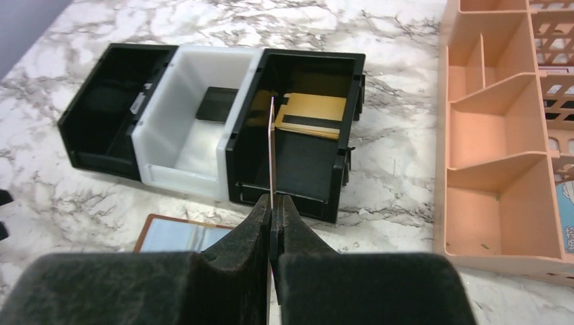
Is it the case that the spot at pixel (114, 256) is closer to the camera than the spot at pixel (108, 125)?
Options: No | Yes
Yes

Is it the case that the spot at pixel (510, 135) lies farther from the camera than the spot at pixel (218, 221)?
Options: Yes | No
No

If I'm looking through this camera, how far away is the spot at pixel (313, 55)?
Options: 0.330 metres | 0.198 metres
0.330 metres

